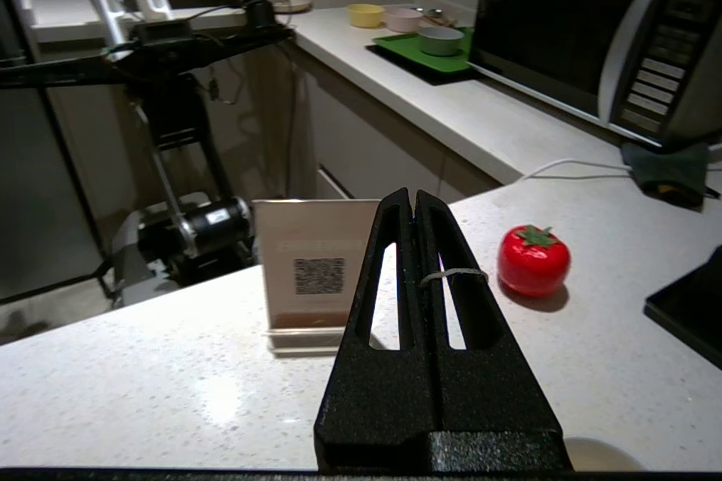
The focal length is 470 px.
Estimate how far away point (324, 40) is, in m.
1.222
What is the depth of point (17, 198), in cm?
149.5
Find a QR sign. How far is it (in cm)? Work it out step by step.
Position in the image: (316, 272)
Endpoints: (295, 277), (344, 275)
Span in pixels = √((344 - 295)² + (277 - 275)²) = 49 px
Actual span ≈ 4.3 cm
Distance = focal length × actual span / span in pixels = 470 × 4.3 / 49 = 41.2 cm
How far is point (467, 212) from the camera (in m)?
0.633
